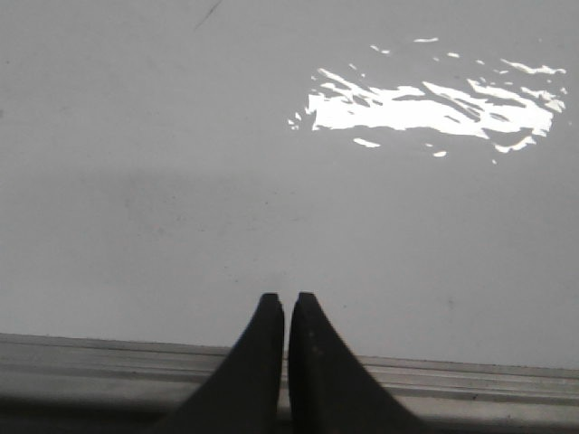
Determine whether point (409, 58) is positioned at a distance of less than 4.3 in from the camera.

No.

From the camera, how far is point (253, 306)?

About 6.7 in.

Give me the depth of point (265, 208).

About 7.0 in.

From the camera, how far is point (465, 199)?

About 7.0 in.

